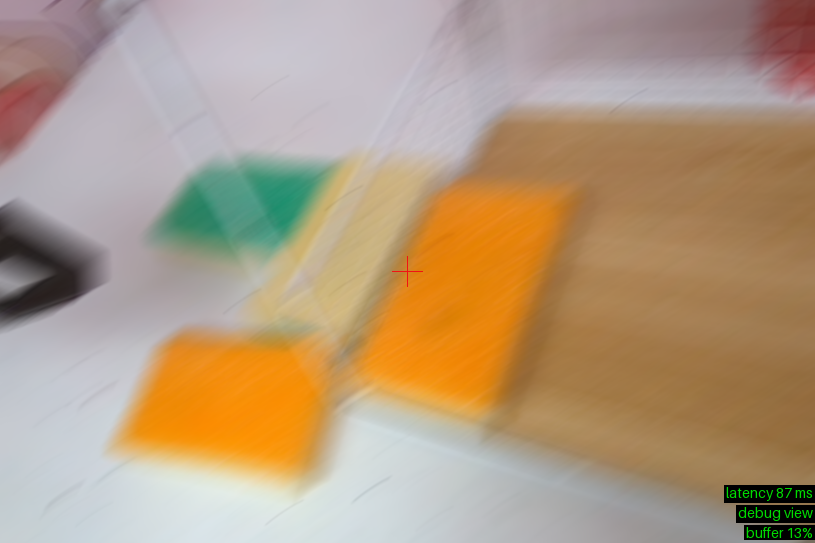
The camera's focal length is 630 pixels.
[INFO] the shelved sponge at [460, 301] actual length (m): 0.118
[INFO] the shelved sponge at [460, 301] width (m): 0.071
